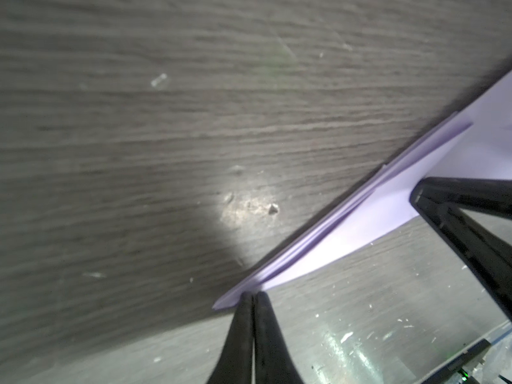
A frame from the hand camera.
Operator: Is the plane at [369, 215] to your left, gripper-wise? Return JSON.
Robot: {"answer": false}
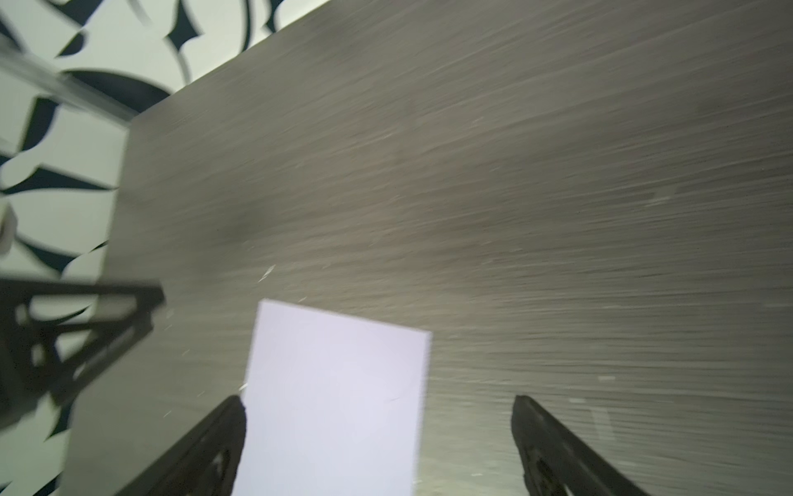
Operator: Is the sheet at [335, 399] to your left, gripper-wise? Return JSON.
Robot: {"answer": true}
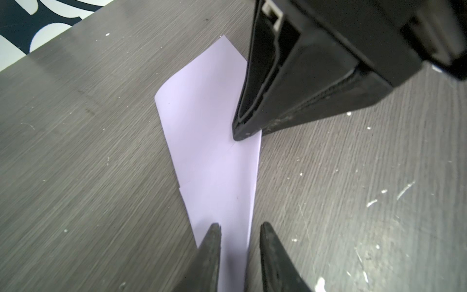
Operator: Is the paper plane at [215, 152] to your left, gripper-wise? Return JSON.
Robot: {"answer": true}
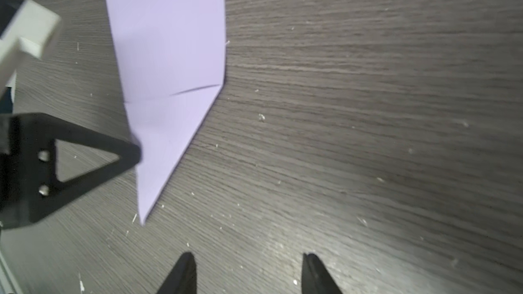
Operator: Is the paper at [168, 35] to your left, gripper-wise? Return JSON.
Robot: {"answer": true}
